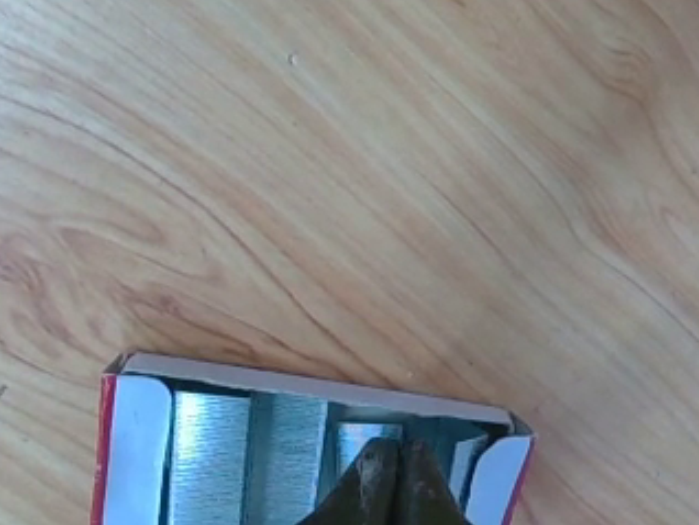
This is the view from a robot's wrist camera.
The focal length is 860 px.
measured distance the small open tray at x=130, y=464 to point x=638, y=517 ... 9.6 cm
measured depth of the staples at x=205, y=468 ... 14.7 cm
depth of point x=436, y=334 ... 14.8 cm
point x=480, y=350 depth estimate ... 14.9 cm
camera-to-small open tray at x=130, y=464 distance ... 14.5 cm
excess range of point x=638, y=517 relative to point x=372, y=146 ... 2.1 cm
distance camera to point x=313, y=385 ... 14.7 cm
point x=436, y=334–the staples at x=205, y=468 distance ... 4.6 cm
